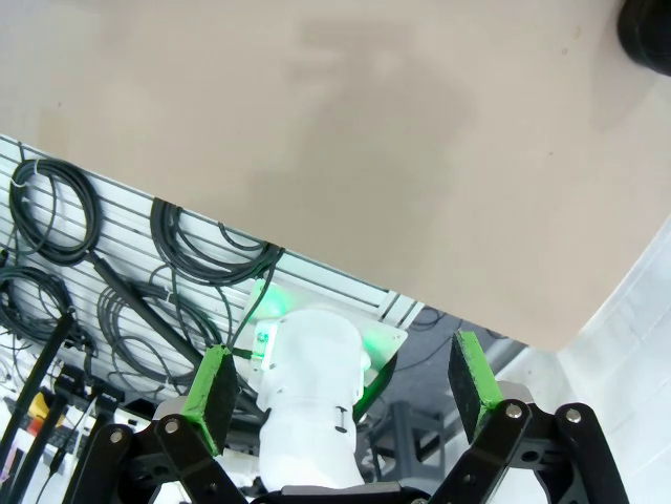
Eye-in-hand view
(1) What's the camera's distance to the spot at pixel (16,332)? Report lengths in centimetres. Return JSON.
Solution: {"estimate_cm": 56.8}
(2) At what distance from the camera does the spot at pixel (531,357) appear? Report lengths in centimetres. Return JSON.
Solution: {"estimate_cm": 149.6}
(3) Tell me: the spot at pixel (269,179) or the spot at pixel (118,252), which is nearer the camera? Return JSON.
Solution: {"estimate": "spot at pixel (269,179)"}
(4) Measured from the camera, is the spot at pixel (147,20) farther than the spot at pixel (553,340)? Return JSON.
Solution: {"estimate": false}
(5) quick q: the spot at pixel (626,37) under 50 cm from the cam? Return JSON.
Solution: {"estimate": true}
